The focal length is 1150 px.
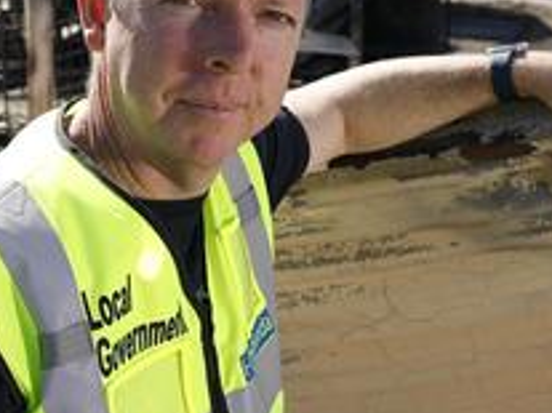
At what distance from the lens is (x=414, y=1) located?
20.9 meters

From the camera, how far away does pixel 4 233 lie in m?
1.44

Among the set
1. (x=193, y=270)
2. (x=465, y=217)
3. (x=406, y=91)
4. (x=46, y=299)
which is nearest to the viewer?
(x=46, y=299)

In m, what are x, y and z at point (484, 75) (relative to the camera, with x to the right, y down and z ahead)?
(0.48, -0.31, 2.76)

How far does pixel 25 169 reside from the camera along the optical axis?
157cm

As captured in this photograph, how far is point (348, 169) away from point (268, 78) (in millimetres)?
1492

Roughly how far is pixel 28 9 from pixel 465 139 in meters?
3.06

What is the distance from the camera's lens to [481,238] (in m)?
3.38

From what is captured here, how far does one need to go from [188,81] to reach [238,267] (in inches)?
16.8

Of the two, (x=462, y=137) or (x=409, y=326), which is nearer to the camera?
(x=462, y=137)

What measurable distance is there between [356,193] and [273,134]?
0.98 meters

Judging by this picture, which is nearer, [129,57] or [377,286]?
[129,57]

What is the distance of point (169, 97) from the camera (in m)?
1.60

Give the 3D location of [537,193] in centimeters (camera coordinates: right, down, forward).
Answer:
(69, -4, 321)

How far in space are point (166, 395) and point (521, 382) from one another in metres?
2.29

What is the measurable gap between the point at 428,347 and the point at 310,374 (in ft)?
1.30

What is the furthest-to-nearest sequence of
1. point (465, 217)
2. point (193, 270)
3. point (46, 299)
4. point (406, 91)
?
point (465, 217) > point (406, 91) > point (193, 270) > point (46, 299)

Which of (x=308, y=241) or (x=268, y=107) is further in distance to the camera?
(x=308, y=241)

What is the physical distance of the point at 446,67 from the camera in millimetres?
2755

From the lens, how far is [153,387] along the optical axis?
165cm

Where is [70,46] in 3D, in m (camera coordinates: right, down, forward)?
(-1.60, -1.25, 8.84)

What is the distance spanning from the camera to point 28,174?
1.56 metres

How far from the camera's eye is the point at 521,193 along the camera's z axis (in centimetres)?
322
